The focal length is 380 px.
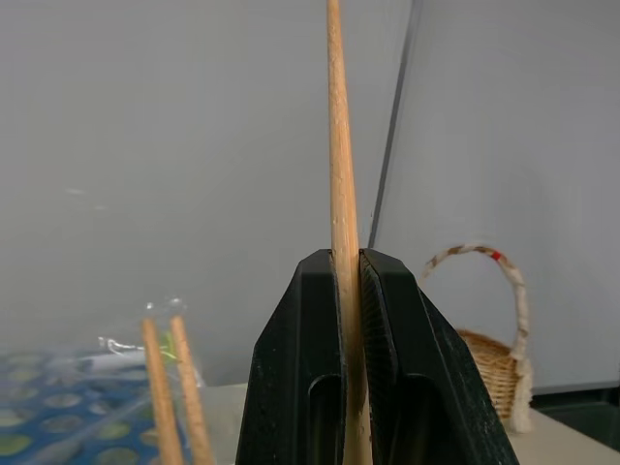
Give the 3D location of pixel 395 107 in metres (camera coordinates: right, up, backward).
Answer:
(0.164, 0.238, -0.726)

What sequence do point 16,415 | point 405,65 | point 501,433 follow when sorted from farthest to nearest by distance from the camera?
1. point 405,65
2. point 16,415
3. point 501,433

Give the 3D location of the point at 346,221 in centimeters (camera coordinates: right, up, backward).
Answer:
(0.9, 0.3, -9.6)

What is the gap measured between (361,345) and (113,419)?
0.30 meters

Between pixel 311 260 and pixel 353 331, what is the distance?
0.71 inches

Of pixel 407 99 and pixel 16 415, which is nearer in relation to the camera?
pixel 16 415

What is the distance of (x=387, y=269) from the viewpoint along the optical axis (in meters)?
0.08

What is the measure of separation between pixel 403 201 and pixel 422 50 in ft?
0.93

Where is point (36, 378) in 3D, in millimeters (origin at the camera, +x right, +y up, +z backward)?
(-228, -122, -318)

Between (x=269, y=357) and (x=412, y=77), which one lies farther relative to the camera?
(x=412, y=77)

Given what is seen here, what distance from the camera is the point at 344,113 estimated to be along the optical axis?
113 millimetres

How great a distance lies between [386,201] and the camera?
77.1 cm

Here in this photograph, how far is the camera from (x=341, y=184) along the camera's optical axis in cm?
10.1

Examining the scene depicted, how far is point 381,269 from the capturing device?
0.08 meters

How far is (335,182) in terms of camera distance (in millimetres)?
103

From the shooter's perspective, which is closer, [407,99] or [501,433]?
[501,433]

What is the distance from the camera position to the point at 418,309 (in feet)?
0.23

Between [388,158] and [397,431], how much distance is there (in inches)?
28.64

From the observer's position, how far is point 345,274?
0.09 m

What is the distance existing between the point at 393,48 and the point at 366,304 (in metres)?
0.72

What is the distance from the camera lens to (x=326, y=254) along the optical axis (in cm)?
9.1

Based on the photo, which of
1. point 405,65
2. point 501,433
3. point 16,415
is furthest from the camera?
point 405,65

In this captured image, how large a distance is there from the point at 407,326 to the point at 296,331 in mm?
19
